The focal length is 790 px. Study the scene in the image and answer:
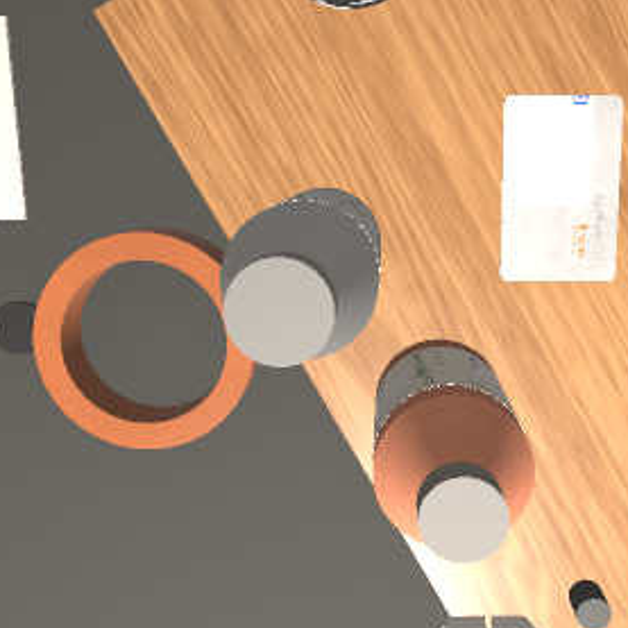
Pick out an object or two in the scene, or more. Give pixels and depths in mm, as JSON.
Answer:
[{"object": "cap", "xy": [590, 606], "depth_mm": 378}, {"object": "bottle", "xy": [293, 289], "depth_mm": 211}, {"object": "card", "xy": [561, 187], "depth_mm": 355}, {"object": "key", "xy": [3, 327], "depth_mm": 392}]

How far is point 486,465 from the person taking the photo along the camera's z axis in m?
0.272

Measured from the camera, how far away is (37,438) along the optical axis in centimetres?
40.5

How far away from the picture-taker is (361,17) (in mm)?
349

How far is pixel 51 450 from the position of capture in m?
0.406

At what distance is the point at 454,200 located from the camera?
1.187 ft

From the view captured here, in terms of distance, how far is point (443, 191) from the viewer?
362 mm

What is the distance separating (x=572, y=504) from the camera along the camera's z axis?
387mm

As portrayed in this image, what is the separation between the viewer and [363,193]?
0.365 meters

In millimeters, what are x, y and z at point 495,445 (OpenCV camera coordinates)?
(65, 46, 279)
